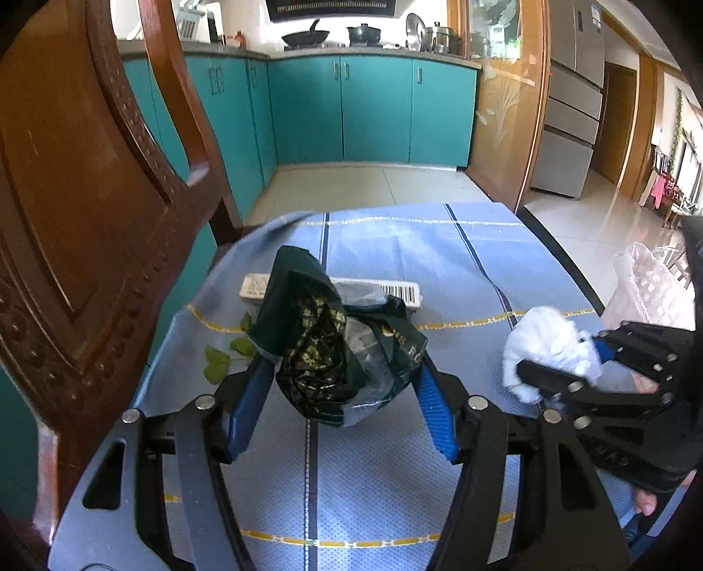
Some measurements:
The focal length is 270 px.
Of the point at <338, 486> and the dark green wrapper seen at <338, 347>, the lower depth value goes to the dark green wrapper seen at <338, 347>.
The distance of the dark green wrapper seen at <338, 347> from the point at <370, 139> is about 1654 mm.
Straight-line distance, the point at <192, 152> to the point at <230, 270>: 140 mm.
The depth of the point at <370, 139> is 1473 mm.
